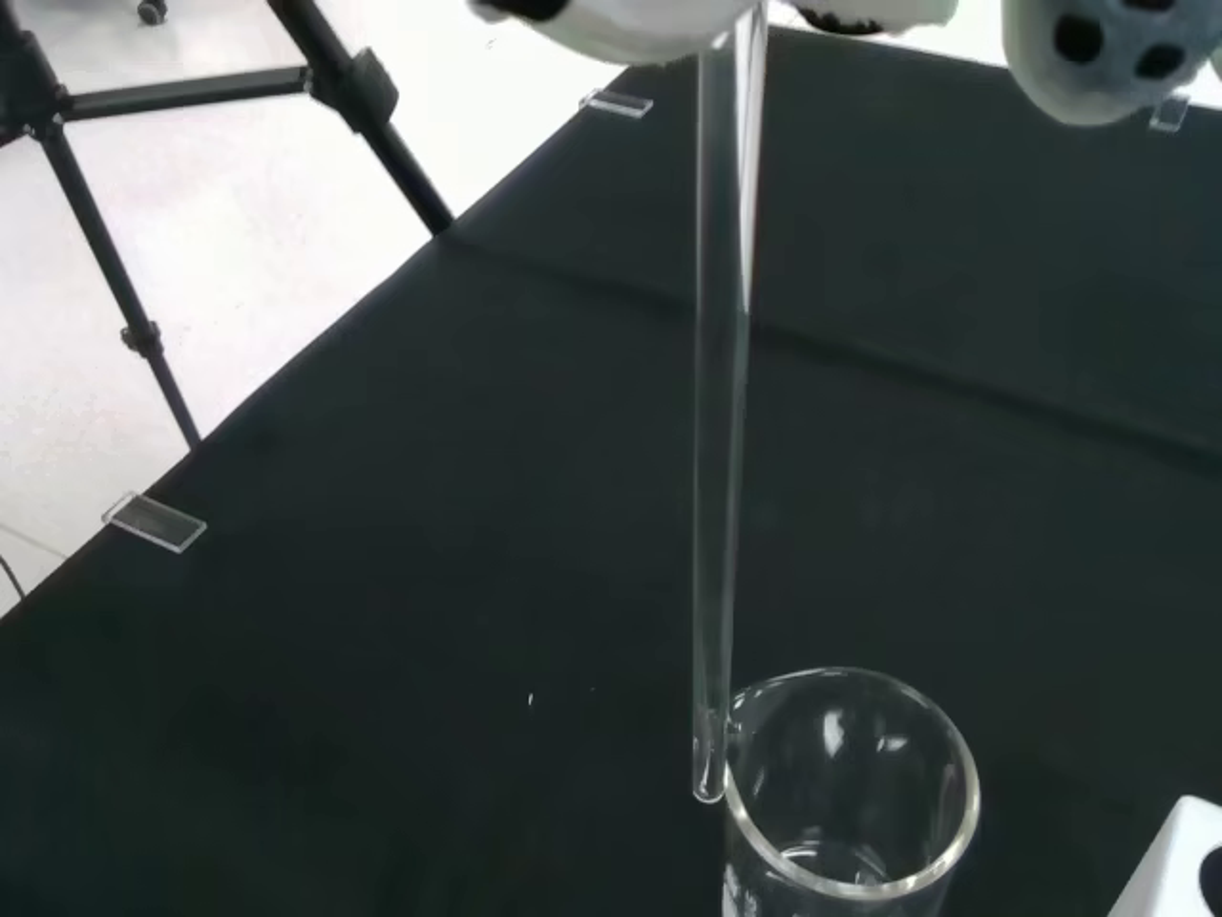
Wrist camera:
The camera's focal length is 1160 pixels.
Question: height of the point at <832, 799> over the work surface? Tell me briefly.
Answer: Relative to the work surface, the height of the point at <832, 799> is 0.044 metres.

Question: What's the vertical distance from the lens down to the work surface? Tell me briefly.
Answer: The lens's height over the work surface is 0.375 metres.

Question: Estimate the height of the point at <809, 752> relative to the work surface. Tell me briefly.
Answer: The point at <809, 752> is 0.067 metres above the work surface.

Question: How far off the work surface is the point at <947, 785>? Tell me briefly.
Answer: Relative to the work surface, the height of the point at <947, 785> is 0.086 metres.

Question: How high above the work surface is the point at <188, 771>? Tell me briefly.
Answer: The point at <188, 771> is 0.000 metres above the work surface.

